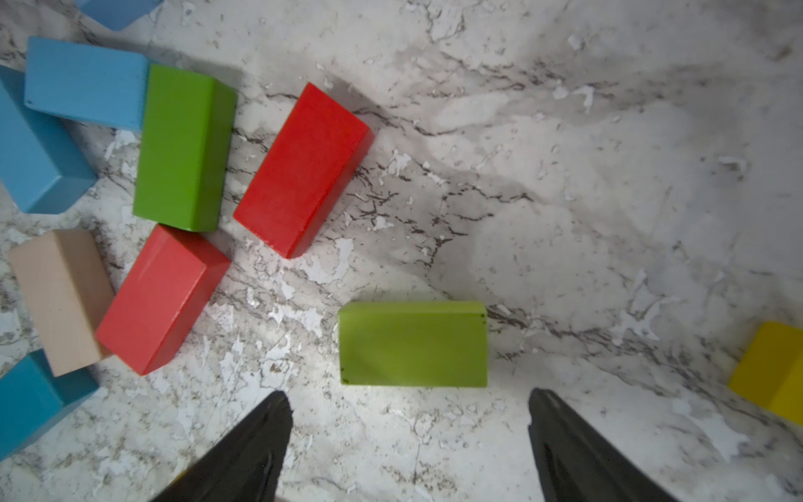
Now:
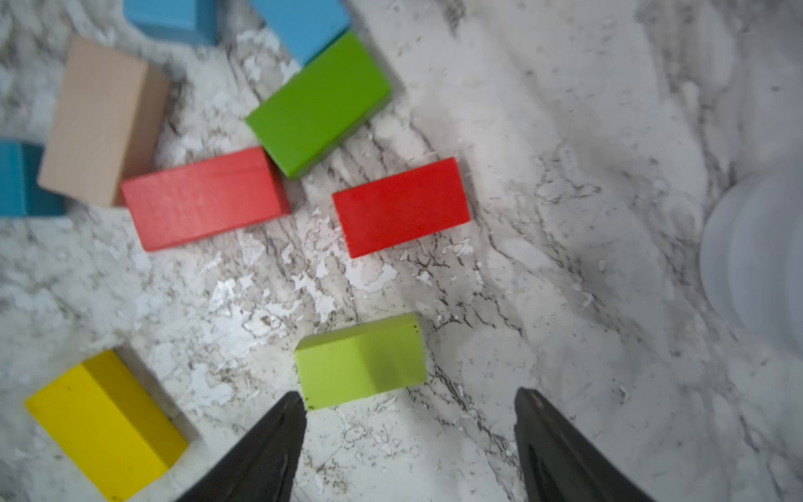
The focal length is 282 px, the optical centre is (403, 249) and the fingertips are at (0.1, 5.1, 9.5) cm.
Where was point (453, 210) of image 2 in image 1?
[343, 131]
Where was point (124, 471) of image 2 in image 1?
out of view
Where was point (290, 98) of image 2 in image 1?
[148, 166]
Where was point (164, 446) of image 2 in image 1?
out of view
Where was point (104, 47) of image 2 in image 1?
[28, 244]
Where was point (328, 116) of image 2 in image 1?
[186, 153]
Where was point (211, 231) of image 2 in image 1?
[172, 323]
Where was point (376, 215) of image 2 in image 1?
[278, 200]
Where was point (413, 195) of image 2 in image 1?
[297, 152]
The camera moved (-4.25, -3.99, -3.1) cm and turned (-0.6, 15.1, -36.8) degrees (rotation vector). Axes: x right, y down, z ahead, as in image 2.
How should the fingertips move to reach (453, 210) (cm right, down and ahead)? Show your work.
Same point in image 1: (343, 131)
Lens distortion: small
Without the rotation = (343, 131) rotated by (0.6, -15.1, 36.8) degrees = (357, 84)
Parallax in y = 84 - 210 = -126 px
Pixels from centre = 84 - 249 = -165 px
Depth = (focal length * move down - pixels from centre * move ahead) / parallax = (282 * (-3.99) - (-165) * (-3.1)) / (-126) = (-1125.18 - 511.5) / (-126) = -1636.68 / (-126) = 13.0 cm
Right of the camera = (x - centre x) * depth / focal length = (453 - 403) * 13.0 / 282 = 2.3 cm
Down from the camera = (y - centre y) * depth / focal length = (210 - 249) * 13.0 / 282 = -1.8 cm
From the fingertips = (right, down, depth) - fingertips = (2.3, -1.8, 13.0) - (0.1, 5.1, 9.5) = (2.2, -6.9, 3.5) cm
Between the fingers? no
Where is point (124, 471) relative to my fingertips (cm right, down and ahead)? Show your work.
Same point in image 1: out of view, so can't triangulate
Estimated depth: about 13.0 cm
Right of the camera: about -13.0 cm
Down from the camera: about 9.6 cm
From the fingertips = (right, down, depth) - fingertips = (-13.0, 9.6, 13.0) - (0.1, 5.1, 9.5) = (-13.1, 4.5, 3.5) cm
Between the fingers? no
